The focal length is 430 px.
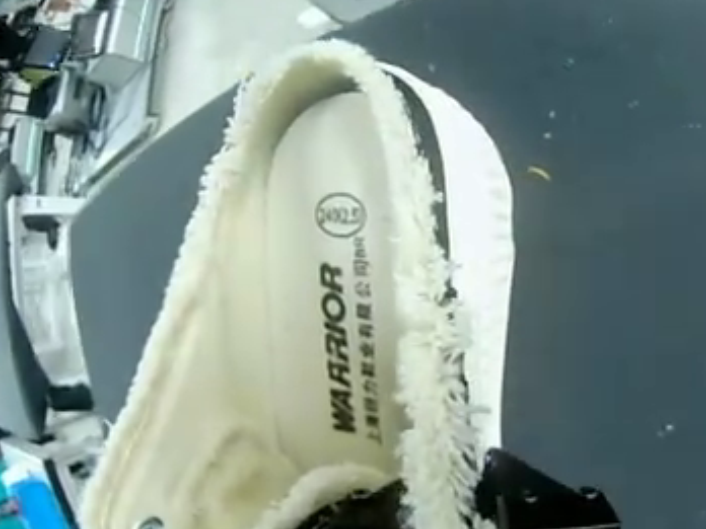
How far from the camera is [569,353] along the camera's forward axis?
0.708ft

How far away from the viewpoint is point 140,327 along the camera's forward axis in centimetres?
42.3

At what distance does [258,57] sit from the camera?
131.9cm

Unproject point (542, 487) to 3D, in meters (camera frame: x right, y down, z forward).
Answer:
(0.041, 0.052, 0.082)

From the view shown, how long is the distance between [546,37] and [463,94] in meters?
0.064

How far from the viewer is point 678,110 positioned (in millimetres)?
180

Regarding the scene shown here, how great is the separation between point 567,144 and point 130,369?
48.2cm

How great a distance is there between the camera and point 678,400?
0.597ft

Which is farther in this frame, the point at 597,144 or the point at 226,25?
the point at 226,25

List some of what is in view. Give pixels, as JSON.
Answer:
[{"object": "cream printed insole", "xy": [341, 351]}]

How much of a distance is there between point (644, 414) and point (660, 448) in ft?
0.088

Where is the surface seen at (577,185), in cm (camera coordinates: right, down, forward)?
(12.2, -4.7, 21.2)

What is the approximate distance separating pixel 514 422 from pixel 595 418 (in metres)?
0.050

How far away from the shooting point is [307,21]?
122.3 centimetres

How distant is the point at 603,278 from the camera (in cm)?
20.6

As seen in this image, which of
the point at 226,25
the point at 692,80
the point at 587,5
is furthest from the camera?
the point at 226,25

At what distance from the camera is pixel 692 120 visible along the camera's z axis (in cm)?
17.6

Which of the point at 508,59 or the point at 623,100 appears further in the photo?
the point at 508,59
